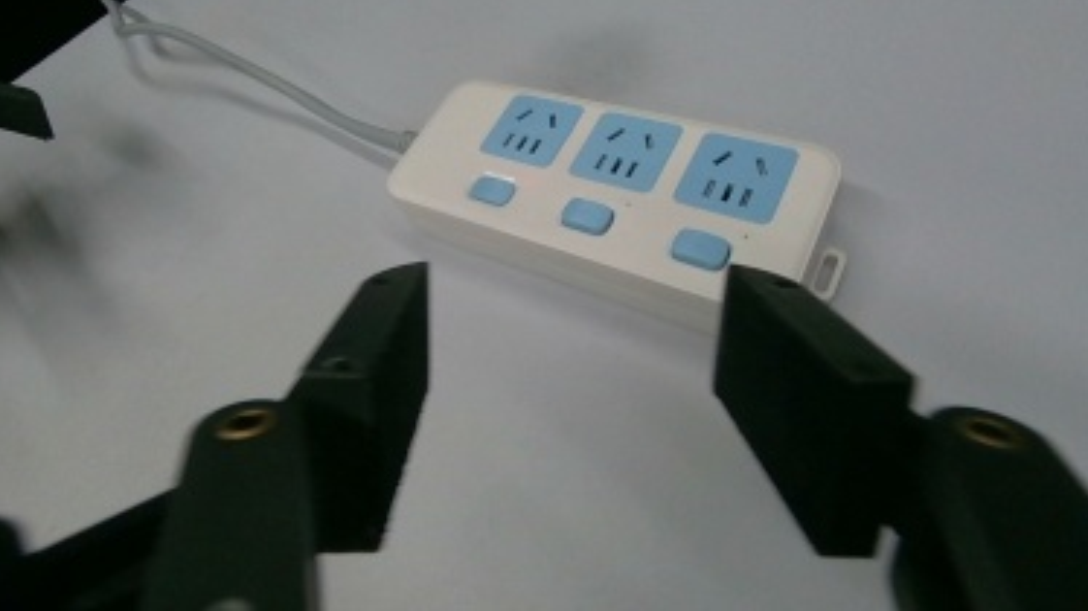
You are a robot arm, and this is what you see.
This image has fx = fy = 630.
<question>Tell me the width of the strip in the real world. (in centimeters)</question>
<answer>about 7.3 cm</answer>
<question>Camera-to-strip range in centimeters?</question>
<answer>about 22.9 cm</answer>
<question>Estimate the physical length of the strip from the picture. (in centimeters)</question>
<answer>about 16.5 cm</answer>
